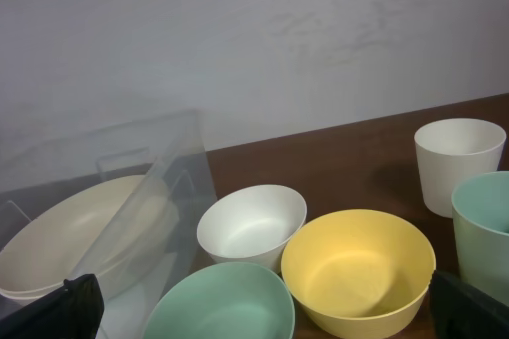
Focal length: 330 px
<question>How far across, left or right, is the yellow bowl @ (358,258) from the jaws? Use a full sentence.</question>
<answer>The lateral move that lines the hand up with the yellow bowl @ (358,258) is 9.8 cm to the right.</answer>
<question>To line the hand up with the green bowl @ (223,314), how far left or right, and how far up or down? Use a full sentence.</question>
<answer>To aim the arm at the green bowl @ (223,314), jog it 3.2 cm to the left and 17.0 cm down.</answer>
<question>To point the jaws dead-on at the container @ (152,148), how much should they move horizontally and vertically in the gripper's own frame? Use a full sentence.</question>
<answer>The sideways and vertical offset from the gripper's axis to the container @ (152,148) is 14.5 cm to the left and 8.2 cm down.</answer>
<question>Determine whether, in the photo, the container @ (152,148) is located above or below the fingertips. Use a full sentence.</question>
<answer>The container @ (152,148) appears above the fingertips in the photo.</answer>
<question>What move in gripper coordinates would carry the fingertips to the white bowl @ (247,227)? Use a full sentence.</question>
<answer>The hand-frame displacement from the fingertips to the white bowl @ (247,227) is 1.4 cm to the left, 15.6 cm down and 26.4 cm forward.</answer>
